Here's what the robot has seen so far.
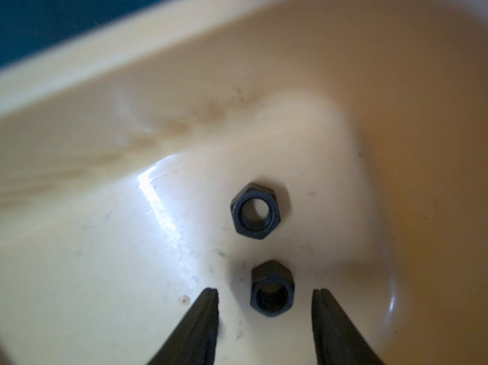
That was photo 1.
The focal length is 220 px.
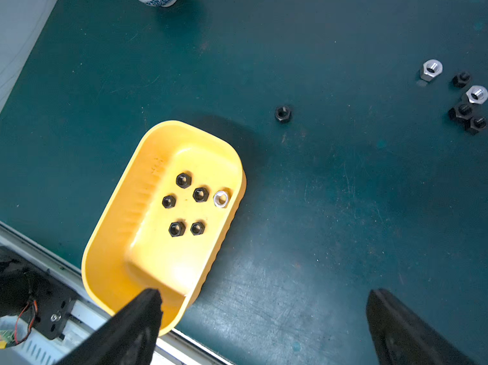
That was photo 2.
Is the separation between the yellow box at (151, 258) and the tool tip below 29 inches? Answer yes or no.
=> yes
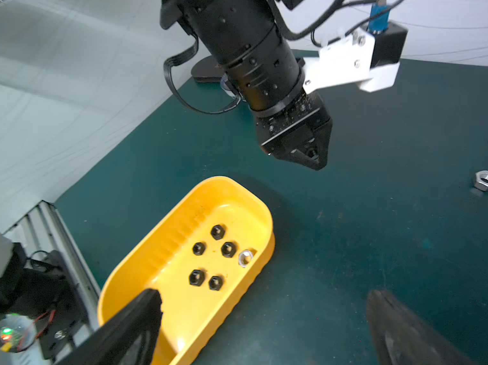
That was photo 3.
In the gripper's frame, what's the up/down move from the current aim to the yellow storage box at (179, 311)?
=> down by 8.4 inches
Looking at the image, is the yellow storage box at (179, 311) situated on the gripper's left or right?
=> left
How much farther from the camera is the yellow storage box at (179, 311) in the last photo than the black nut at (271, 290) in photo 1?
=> 8.1 inches
